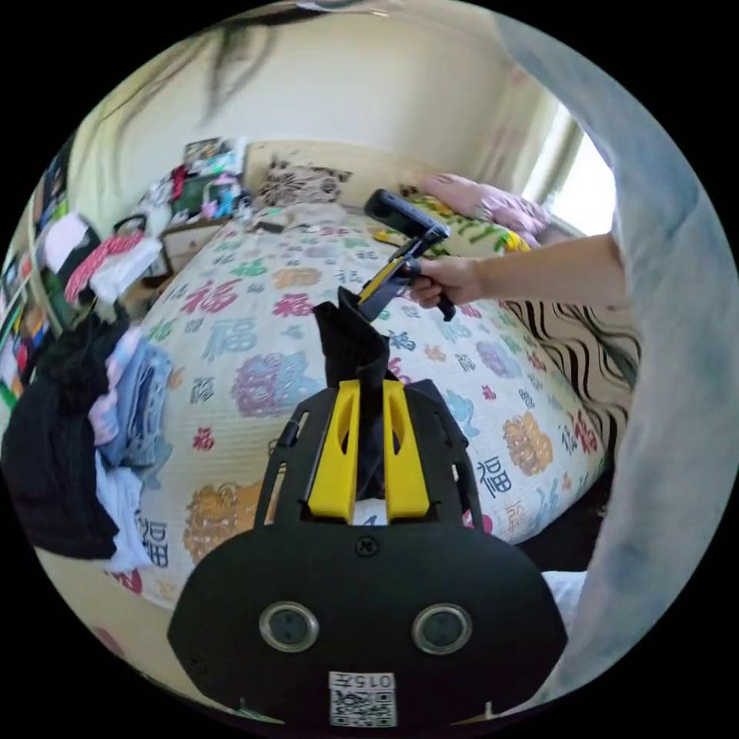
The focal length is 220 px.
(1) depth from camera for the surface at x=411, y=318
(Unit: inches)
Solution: 28.9 inches
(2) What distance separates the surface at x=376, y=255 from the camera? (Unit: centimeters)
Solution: 105.0 centimeters
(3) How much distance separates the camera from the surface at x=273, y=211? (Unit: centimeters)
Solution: 121.1 centimeters
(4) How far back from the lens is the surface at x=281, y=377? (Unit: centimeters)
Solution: 48.6 centimeters
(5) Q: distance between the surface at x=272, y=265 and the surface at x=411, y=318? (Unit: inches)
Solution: 25.8 inches
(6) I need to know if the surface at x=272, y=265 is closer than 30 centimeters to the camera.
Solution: no
